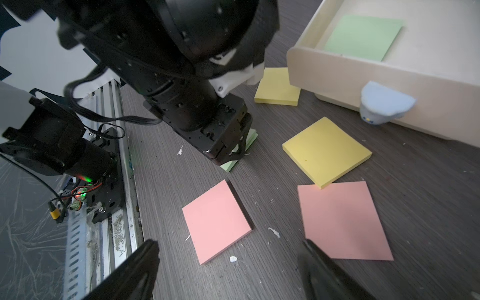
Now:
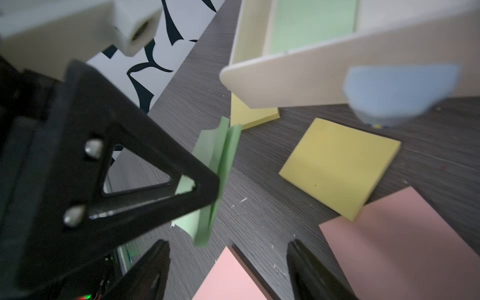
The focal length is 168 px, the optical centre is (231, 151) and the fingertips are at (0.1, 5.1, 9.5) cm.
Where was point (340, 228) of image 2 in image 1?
[311, 191]
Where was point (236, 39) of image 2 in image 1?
[306, 29]
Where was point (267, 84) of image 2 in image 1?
[316, 72]
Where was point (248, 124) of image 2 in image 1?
[270, 100]
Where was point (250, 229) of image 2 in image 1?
[245, 175]
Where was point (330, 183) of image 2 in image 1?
[316, 162]
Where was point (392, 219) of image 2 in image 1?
[344, 196]
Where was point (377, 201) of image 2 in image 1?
[340, 183]
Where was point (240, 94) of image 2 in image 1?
[293, 71]
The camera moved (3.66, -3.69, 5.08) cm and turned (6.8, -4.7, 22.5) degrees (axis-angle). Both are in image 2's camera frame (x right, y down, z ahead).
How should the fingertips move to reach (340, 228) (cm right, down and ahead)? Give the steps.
In image 1: (311, 191)
Lens distortion: small
Corrected for the turn = (311, 191) rotated by (-6.8, 4.7, -22.5) degrees = (345, 175)
Disparity in y = 175 - 228 = -53 px
Pixels from centre = 175 - 151 = 24 px
Depth = (focal length · move down - pixels from centre · move ahead) / disparity = (168 · (-3.69) - 24 · 5.08) / (-53) = (-619.92 - 121.92) / (-53) = -741.84 / (-53) = 14.0 cm
Right of the camera ≈ 9.1 cm
Down from the camera ≈ 6.0 cm
From the fingertips = (right, down, depth) - fingertips = (9.1, 6.0, 14.0) - (0.1, 5.1, 9.5) = (9.0, 0.9, 4.5) cm
Between the fingers? no
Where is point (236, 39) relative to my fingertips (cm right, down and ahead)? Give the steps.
In image 1: (306, 29)
Lens distortion: small, but non-square pixels can throw off triangulation
Depth ≈ 10.9 cm
Right of the camera ≈ 0.4 cm
Down from the camera ≈ -6.8 cm
From the fingertips = (right, down, depth) - fingertips = (0.4, -6.8, 10.9) - (0.1, 5.1, 9.5) = (0.3, -11.9, 1.4) cm
Between the fingers? no
